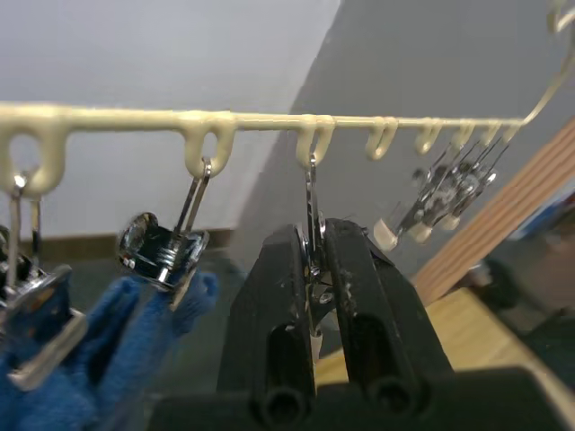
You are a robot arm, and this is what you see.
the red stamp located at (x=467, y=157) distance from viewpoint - No red stamp visible.
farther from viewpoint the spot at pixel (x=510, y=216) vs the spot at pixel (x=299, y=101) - The spot at pixel (x=299, y=101).
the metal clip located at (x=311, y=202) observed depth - 11 cm.
